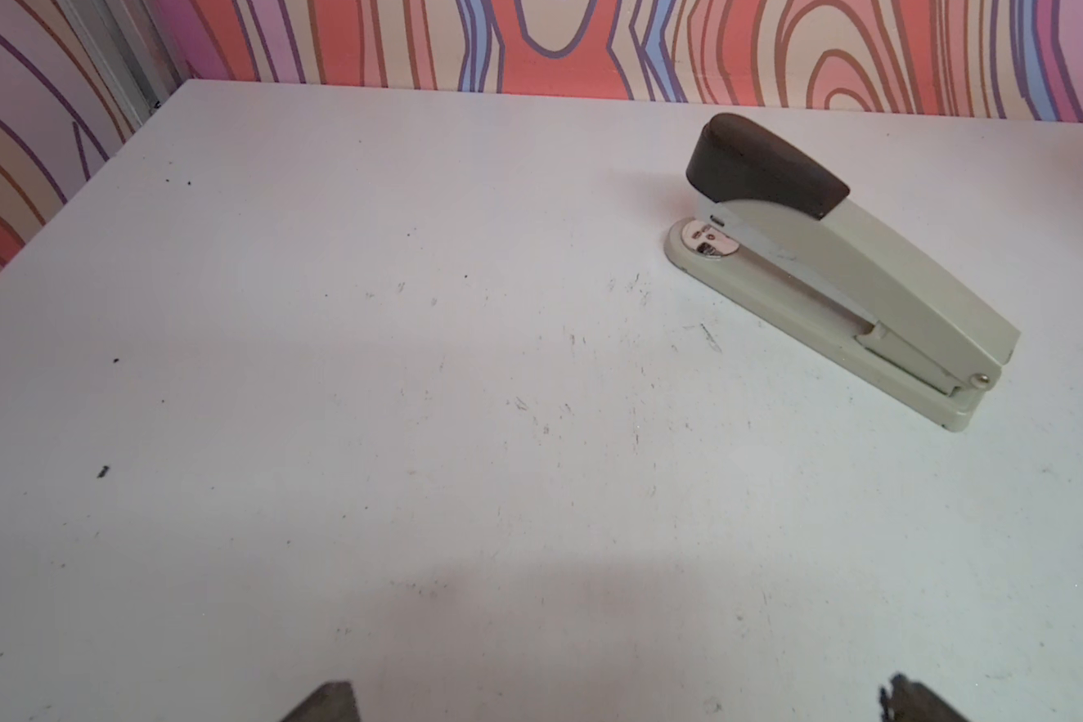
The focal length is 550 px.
Operator: distance camera the grey stapler
Robot: 8.8 inches.
Operator: What's the real length of the grey stapler, longest dimension?
Robot: 5.4 inches.
